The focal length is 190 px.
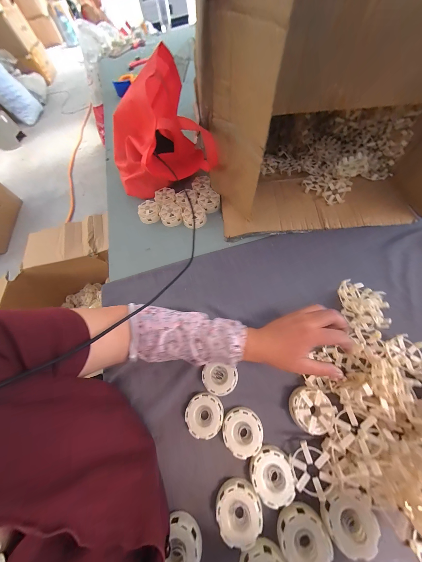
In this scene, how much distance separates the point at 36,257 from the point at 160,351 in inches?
45.06

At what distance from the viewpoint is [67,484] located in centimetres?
18.0

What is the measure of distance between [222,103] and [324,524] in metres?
0.708

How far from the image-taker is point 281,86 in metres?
0.370

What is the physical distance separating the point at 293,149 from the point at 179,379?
2.387ft

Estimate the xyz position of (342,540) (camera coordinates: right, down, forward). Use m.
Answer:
(0.177, 0.351, 0.259)

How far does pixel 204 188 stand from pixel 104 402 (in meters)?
0.564

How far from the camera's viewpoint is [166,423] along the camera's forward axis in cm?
34.5

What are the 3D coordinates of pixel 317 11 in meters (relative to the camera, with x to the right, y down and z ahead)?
(0.163, -0.413, 0.293)

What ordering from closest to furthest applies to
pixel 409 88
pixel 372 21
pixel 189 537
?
pixel 189 537, pixel 372 21, pixel 409 88

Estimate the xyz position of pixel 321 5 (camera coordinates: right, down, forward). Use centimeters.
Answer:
(16.7, -41.7, 28.8)

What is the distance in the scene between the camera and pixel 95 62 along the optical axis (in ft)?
5.421

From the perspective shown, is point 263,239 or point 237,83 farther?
point 263,239

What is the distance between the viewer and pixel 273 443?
319 mm

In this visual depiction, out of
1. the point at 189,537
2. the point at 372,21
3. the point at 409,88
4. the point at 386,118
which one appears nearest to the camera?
the point at 189,537

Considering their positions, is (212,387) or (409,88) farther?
(409,88)

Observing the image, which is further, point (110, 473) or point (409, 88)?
point (409, 88)

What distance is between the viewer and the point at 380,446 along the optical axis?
264 millimetres

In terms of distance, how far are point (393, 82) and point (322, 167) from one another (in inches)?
7.70

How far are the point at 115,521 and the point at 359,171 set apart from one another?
0.736 m

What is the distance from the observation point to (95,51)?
62.53 inches

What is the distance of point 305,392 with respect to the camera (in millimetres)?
325

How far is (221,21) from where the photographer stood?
285mm
